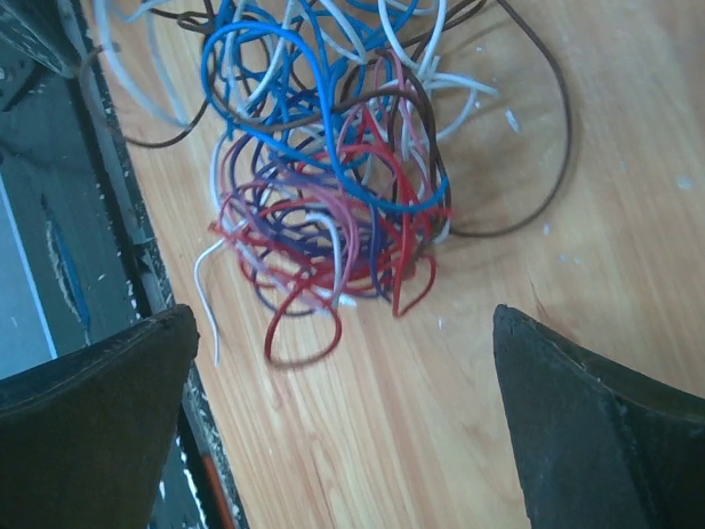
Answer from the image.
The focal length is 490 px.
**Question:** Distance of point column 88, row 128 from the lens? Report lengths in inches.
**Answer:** 12.2 in

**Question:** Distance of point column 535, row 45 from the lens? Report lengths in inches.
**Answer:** 6.1 in

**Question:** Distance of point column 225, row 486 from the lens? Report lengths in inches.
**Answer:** 11.7 in

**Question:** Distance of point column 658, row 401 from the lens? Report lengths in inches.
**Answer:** 2.9 in

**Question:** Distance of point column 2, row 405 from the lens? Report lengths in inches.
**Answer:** 3.0 in

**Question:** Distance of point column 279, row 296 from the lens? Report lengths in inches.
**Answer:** 9.4 in

